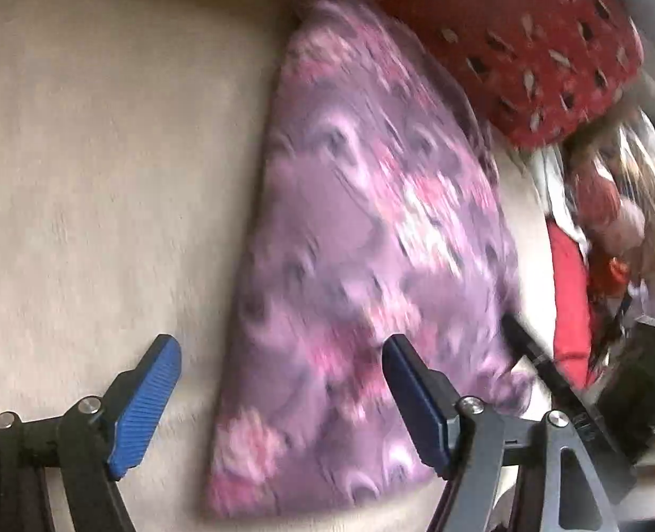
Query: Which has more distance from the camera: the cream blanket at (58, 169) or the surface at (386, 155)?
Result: The surface at (386, 155).
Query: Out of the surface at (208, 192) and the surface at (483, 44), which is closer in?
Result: The surface at (208, 192).
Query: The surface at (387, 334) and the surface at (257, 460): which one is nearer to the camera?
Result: The surface at (257, 460).
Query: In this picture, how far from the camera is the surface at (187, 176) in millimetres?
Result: 128 mm.
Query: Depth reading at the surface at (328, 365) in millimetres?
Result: 113 mm.
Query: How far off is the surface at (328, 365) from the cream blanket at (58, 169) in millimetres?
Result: 128 mm.
